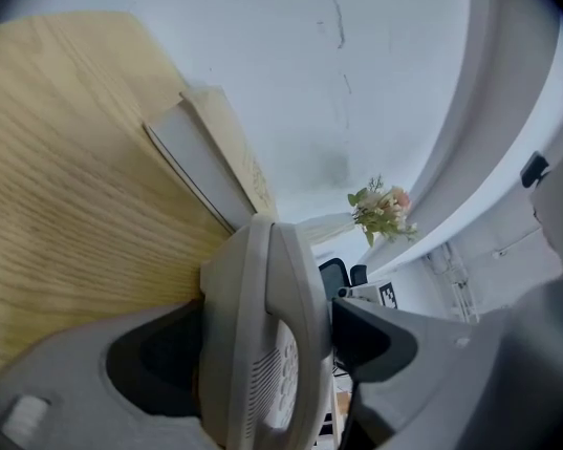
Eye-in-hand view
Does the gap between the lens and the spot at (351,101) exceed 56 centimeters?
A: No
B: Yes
A: No

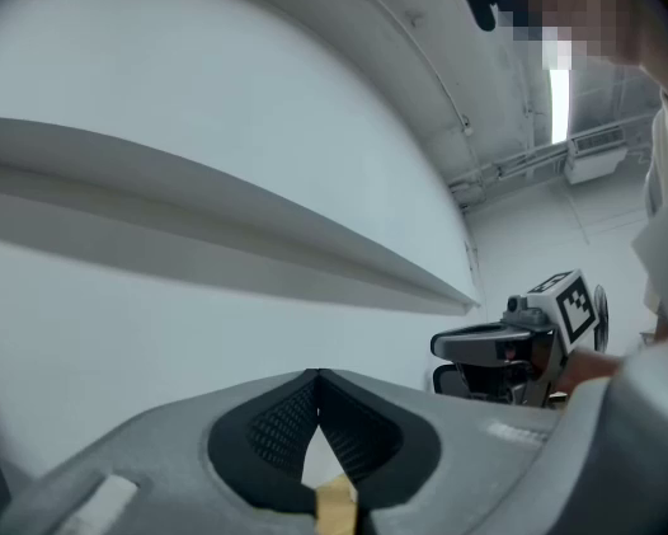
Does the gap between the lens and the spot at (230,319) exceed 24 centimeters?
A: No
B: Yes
B: Yes

